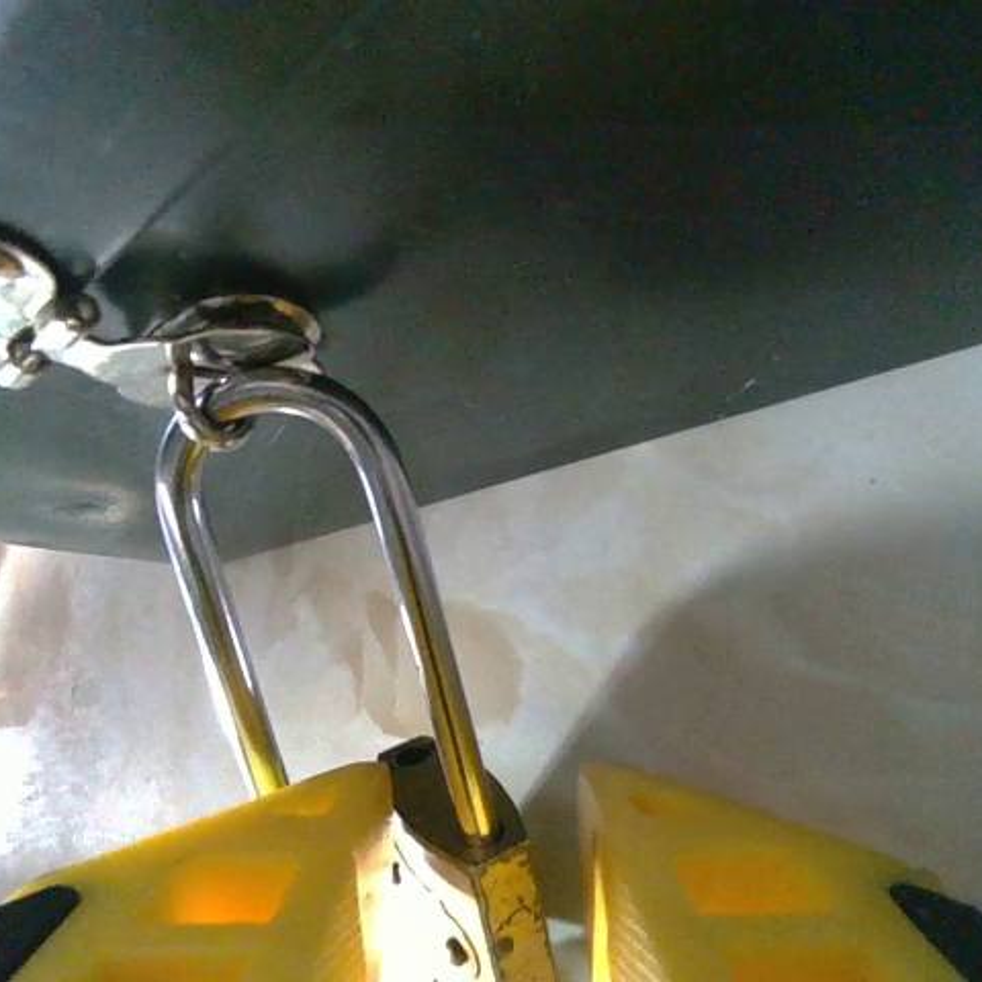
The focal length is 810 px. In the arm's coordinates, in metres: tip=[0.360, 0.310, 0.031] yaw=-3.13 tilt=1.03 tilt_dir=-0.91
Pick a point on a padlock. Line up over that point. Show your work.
Padlock: pixel (451, 901)
Going straight down, the gripper lands at: (486, 803)
Offset right in the image ≈ -0.005 m
Offset up in the image ≈ -0.011 m
Image right, in the arm's axes = (cos(yaw), sin(yaw)) = (cos(-3.13), sin(-3.13)) = (-1.000, -0.012)
Image up, in the arm's axes = (-sin(yaw), cos(yaw)) = (0.012, -1.000)
Move = offset right × image right + offset up × image up = -0.005 × (-1.000, -0.012) + (-0.011) × (0.012, -1.000) = (0.005, 0.011) m
New position = tip + move = (0.360, 0.310) + (0.005, 0.011) = (0.365, 0.321) m
Length of the move = √(0.005² + 0.011²) = 0.012 m
Lined up before moving (within 0.02 m)? 0.012 < 0.02, so yes
